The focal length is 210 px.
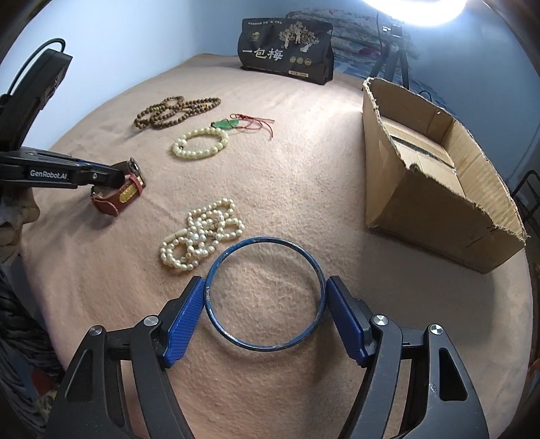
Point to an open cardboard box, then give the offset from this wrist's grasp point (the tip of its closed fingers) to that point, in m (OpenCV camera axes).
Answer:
[438, 202], offset (0.098, -0.049, -0.041)

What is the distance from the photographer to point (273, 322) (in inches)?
4.21

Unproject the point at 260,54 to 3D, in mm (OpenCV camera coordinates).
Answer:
(-12, -399, 366)

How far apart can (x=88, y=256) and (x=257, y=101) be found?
0.29 metres

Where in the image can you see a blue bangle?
(267,347)

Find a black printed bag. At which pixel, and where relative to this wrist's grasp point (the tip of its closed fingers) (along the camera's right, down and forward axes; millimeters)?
[286, 55], offset (45, -409, 216)

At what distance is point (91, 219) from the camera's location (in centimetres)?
14.5

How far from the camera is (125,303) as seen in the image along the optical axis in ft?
0.35

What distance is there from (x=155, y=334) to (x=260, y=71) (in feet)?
1.72

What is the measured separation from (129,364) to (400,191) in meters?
0.19

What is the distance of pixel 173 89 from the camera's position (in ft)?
1.07

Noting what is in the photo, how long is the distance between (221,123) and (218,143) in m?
0.04

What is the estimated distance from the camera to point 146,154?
0.646ft

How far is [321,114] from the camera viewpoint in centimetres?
25.2

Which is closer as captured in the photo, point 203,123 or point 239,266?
point 239,266

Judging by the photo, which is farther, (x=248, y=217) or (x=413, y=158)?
(x=413, y=158)

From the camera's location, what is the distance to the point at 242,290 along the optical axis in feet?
0.38

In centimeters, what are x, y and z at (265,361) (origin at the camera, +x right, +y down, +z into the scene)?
(0.0, 7.3, 9.4)

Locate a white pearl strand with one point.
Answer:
(199, 235)

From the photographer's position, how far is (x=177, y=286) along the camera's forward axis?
0.12 m

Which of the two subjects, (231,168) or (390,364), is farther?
(231,168)
